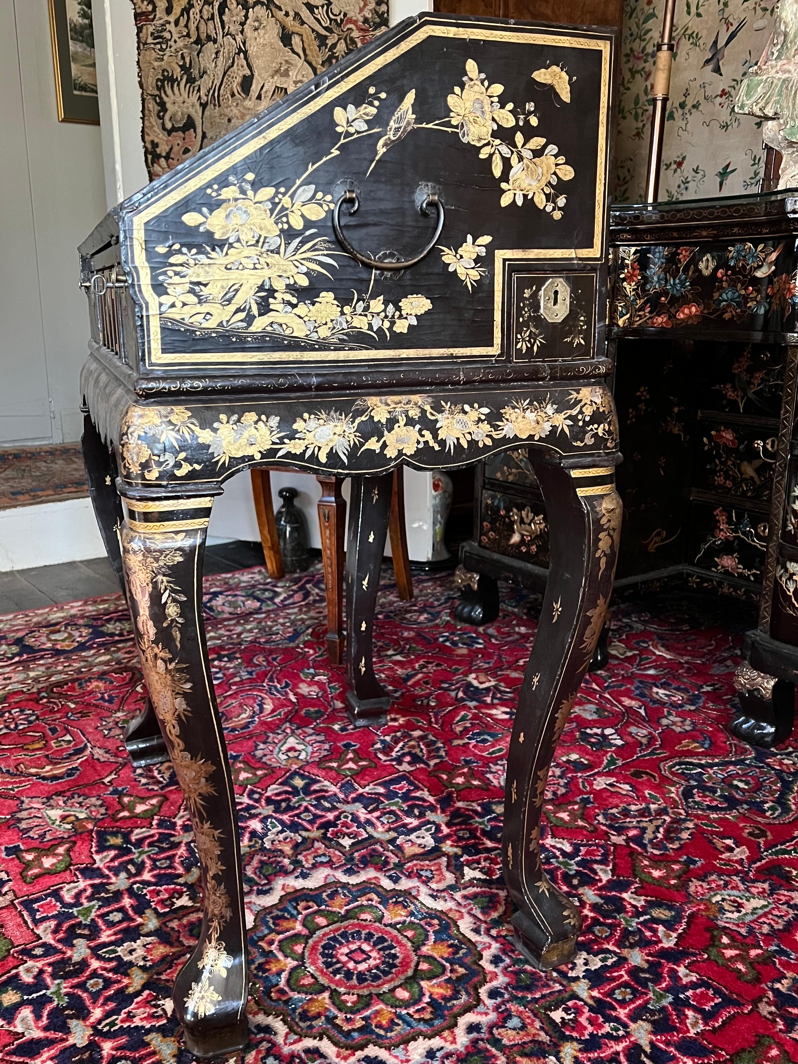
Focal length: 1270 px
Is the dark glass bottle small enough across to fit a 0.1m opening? Yes
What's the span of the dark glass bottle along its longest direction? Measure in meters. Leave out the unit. 0.20
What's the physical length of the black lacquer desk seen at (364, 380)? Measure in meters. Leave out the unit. 0.98
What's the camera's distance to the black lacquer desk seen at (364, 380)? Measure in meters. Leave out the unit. 1.19
